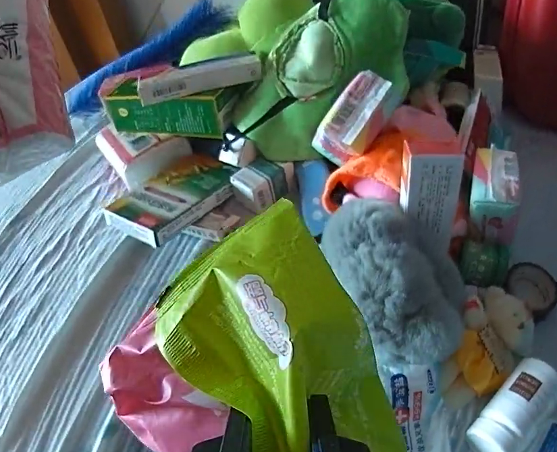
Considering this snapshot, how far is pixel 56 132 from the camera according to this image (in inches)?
7.15

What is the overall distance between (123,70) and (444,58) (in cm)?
43.8

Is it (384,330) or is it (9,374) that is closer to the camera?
(384,330)

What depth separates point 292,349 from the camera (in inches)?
4.17

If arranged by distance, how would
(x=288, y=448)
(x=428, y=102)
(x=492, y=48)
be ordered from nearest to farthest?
(x=288, y=448) < (x=428, y=102) < (x=492, y=48)

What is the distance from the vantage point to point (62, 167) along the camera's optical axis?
0.575 meters

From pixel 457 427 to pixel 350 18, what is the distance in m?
0.382

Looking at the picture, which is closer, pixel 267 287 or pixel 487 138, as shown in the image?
pixel 267 287

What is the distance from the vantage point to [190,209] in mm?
405

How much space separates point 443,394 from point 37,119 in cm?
30.2

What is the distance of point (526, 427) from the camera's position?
0.226 metres

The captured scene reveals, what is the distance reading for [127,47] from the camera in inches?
35.13

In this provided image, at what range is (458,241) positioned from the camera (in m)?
0.342

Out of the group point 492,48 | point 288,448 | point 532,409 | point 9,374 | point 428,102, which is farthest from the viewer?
point 492,48

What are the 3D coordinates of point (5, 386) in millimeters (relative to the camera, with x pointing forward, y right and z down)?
(347, -292, 156)

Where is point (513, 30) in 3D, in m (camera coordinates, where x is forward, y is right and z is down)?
(0.438, 0.298, -0.269)

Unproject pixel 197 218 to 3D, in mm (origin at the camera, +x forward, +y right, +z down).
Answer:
(416, -81, -8)

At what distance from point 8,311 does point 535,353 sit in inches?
21.81

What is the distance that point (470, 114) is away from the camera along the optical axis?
1.342 ft

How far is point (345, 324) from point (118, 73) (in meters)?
0.580

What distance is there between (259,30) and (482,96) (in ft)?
0.851

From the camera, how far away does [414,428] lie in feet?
0.821

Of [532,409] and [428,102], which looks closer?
[532,409]
